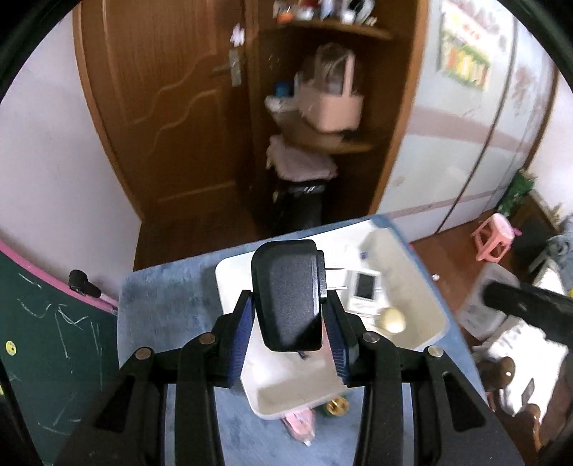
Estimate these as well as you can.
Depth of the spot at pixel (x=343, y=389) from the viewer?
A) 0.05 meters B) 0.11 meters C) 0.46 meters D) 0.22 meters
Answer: D) 0.22 meters
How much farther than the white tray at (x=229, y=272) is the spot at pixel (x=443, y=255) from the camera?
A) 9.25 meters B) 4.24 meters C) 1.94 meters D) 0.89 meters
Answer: D) 0.89 meters
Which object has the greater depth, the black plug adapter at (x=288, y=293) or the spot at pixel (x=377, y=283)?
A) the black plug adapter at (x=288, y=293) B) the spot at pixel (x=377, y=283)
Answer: B) the spot at pixel (x=377, y=283)
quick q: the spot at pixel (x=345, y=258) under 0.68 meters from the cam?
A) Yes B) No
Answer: A) Yes
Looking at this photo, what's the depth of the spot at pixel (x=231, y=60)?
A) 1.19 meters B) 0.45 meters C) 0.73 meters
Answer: C) 0.73 meters
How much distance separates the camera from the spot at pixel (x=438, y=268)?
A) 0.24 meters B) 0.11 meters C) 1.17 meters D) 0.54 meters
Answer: C) 1.17 meters
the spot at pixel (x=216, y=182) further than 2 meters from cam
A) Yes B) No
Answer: B) No
